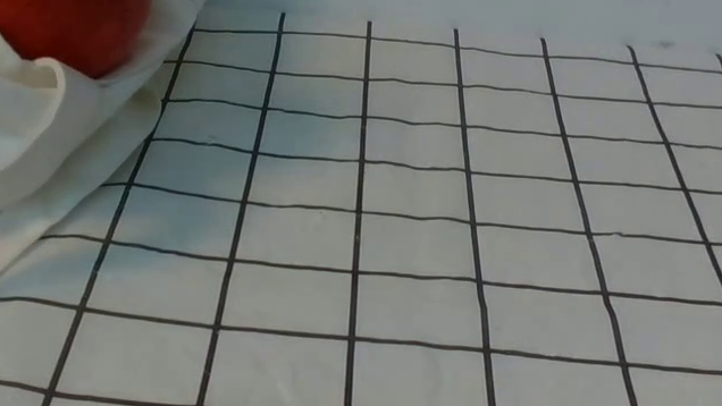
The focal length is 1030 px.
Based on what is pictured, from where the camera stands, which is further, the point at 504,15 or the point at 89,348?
the point at 504,15

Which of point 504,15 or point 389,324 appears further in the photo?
point 504,15

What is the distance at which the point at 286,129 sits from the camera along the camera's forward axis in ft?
1.592

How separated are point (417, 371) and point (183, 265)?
0.326ft

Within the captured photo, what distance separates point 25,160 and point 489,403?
18.7 centimetres

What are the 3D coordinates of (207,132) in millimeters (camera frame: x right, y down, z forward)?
(-71, -33, 473)

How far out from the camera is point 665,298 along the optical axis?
424mm

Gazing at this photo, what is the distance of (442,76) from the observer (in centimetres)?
55.1

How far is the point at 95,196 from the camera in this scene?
16.58 inches

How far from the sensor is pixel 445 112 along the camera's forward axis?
0.519 m

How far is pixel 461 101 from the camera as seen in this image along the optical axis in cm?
53.1

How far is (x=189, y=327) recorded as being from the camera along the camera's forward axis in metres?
0.368

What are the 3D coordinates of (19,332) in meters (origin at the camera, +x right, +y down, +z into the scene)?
(-0.119, 0.045, 0.352)

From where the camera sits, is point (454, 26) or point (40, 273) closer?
point (40, 273)

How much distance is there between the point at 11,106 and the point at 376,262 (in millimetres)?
153

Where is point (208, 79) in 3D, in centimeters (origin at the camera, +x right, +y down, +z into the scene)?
(-7.6, -6.2, 51.1)

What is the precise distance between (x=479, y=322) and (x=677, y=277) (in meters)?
0.096

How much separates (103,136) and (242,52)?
0.452 feet

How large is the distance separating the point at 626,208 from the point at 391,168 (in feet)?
0.352

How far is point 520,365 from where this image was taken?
37.9 centimetres

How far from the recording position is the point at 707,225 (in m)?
0.472
